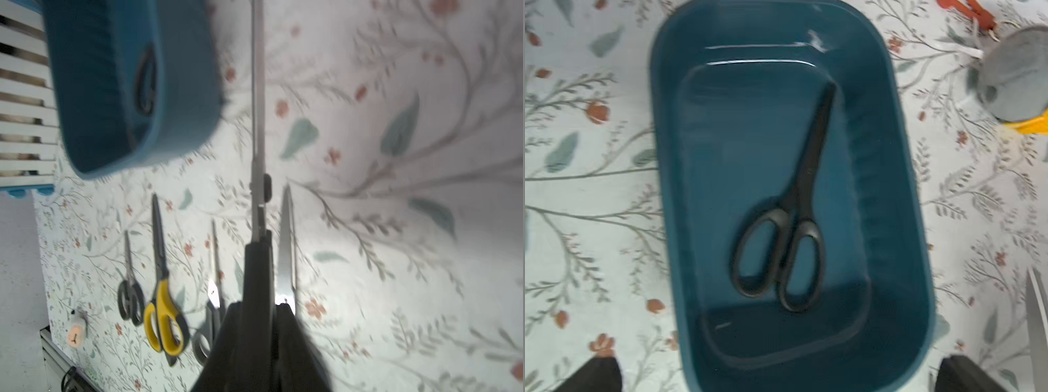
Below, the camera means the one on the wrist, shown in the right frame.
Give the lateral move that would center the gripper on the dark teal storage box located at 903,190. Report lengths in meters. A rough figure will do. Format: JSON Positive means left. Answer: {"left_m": -0.08}
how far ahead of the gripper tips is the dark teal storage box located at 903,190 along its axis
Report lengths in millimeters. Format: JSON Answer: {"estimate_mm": 161}
